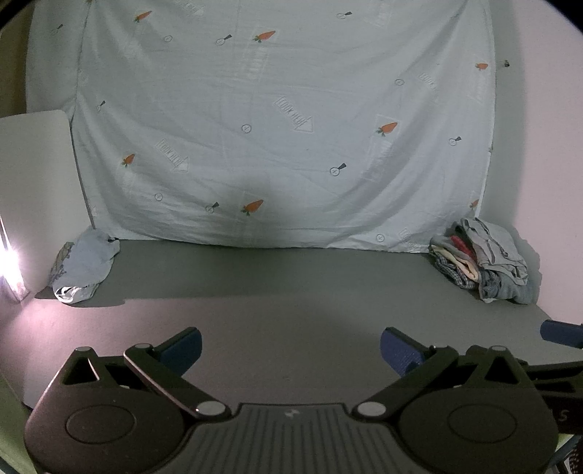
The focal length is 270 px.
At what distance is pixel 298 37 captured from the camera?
625mm

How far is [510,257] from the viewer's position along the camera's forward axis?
63.5 cm

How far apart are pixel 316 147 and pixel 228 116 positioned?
286mm

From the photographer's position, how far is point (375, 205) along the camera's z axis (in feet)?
2.860

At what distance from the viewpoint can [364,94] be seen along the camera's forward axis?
0.710 metres

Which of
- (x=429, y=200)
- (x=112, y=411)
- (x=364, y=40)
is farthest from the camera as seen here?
(x=429, y=200)

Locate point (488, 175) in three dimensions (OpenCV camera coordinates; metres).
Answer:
(0.811, -0.371, 0.877)

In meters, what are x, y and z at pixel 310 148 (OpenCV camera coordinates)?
(0.053, -0.352, 0.776)

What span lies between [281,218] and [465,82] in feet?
2.893

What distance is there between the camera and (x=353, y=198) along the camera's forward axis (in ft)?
2.801

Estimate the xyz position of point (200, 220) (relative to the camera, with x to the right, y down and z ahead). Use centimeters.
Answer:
(-30.4, -14.4, 85.3)

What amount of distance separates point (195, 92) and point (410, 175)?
0.749 m

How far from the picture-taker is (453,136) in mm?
784

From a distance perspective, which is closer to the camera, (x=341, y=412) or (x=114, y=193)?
(x=341, y=412)

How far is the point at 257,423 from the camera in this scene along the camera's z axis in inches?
2.24

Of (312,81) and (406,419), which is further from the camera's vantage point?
(312,81)

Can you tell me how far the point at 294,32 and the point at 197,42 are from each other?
0.307 metres

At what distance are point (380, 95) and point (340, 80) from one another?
0.135m

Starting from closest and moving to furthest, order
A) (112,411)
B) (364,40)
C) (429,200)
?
(112,411), (364,40), (429,200)

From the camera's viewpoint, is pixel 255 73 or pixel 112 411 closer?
pixel 112 411

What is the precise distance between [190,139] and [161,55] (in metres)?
0.338

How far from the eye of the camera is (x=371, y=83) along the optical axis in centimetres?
69.5

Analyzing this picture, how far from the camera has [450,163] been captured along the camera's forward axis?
82.6cm
